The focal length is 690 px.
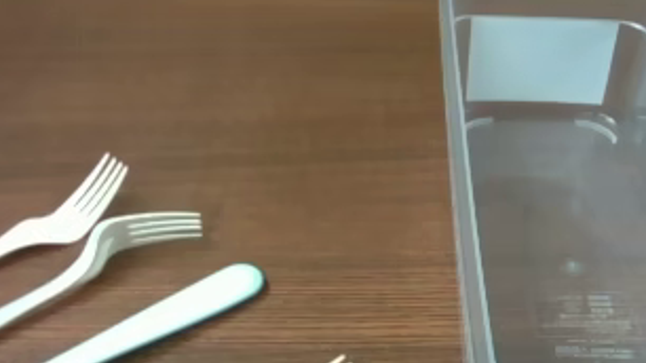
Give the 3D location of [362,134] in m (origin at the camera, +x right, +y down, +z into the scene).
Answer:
(0.026, -0.029, 0.431)

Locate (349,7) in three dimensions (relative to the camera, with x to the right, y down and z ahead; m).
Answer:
(0.025, -0.141, 0.584)

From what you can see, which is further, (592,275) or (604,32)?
(604,32)

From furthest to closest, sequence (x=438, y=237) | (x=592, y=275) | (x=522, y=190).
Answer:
(x=522, y=190)
(x=438, y=237)
(x=592, y=275)

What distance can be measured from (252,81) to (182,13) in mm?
127

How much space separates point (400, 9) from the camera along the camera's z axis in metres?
0.577

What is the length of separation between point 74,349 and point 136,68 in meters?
0.260

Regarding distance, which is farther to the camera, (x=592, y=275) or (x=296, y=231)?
(x=296, y=231)

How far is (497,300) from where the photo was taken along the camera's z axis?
1.019ft

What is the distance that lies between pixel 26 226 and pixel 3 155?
81 millimetres

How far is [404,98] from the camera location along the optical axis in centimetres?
46.5

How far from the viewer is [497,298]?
31.2 centimetres

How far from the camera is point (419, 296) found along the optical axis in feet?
1.039

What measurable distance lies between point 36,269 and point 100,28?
0.265 meters

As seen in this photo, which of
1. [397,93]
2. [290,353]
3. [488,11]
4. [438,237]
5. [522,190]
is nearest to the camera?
[290,353]

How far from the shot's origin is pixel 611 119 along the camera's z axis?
42.3 cm

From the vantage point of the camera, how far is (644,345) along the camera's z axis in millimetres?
281

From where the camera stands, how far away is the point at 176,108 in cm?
46.7

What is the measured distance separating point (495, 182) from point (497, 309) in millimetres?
99

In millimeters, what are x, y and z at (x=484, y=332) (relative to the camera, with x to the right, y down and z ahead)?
(43, 40, 175)

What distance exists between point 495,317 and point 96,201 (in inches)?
8.47

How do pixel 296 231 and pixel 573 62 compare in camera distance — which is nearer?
pixel 296 231

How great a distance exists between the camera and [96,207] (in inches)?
14.97
